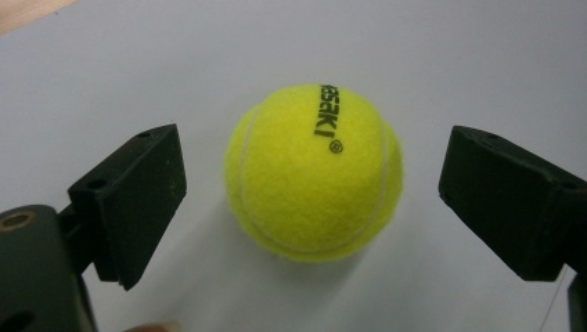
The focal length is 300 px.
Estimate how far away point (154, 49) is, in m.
0.170
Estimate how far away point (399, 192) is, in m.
0.105
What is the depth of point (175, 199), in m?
0.091
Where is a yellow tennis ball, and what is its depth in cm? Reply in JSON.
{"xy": [314, 172], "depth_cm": 8.6}
